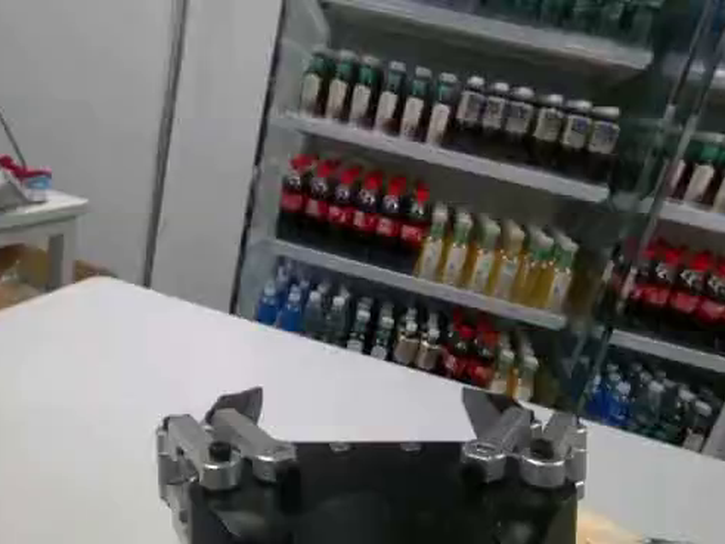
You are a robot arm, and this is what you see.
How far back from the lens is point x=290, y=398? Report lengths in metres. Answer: 0.521
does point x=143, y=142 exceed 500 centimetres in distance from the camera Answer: no
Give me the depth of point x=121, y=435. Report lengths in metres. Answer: 0.399
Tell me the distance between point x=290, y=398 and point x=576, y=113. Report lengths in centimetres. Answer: 117.2
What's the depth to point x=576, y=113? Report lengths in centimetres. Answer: 132.5
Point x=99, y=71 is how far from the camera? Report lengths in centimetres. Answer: 201.2
